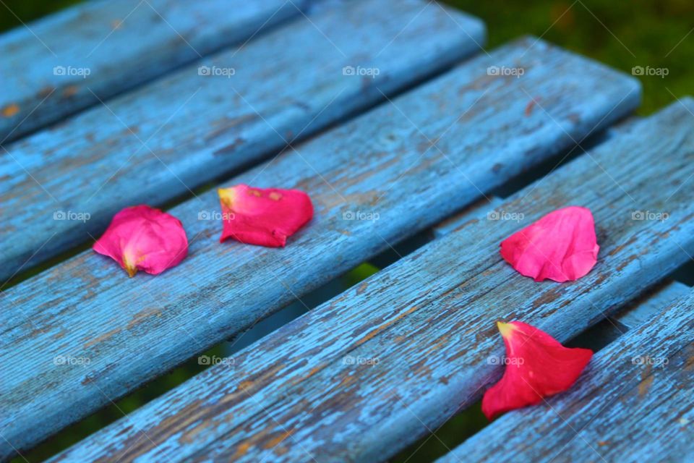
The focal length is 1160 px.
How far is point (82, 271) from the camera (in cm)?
44.0
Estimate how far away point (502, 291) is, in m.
0.418
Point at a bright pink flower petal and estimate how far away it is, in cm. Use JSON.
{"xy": [533, 369], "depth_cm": 38.4}
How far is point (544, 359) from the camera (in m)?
0.391
